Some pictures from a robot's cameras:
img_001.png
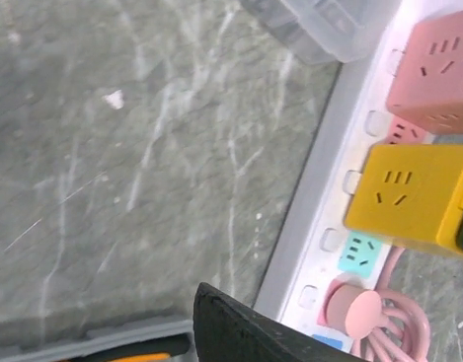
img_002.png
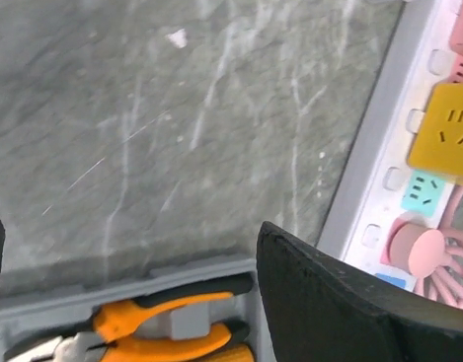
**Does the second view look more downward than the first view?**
yes

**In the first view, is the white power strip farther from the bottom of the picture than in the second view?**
no

